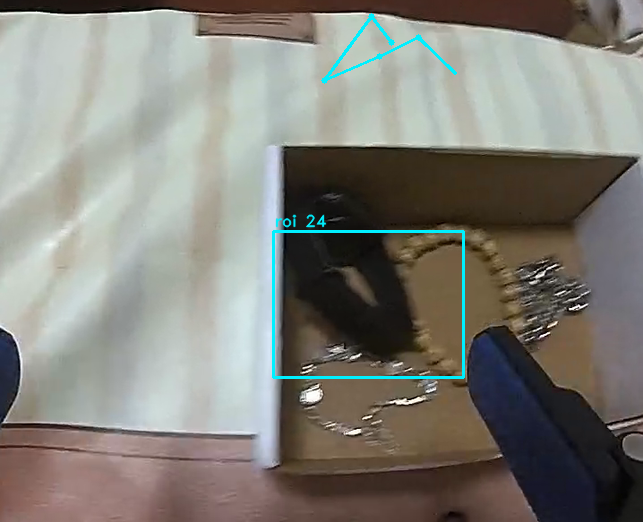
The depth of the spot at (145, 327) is 23.8 cm.
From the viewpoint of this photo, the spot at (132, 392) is 23.0 cm away.
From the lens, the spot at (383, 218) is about 26.3 cm away.
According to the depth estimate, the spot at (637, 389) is 22.9 cm from the camera.
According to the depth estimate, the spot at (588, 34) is 70.6 cm from the camera.
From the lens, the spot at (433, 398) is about 24.7 cm away.
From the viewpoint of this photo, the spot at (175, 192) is 26.0 cm away.
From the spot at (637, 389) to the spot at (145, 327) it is 23.3 cm.
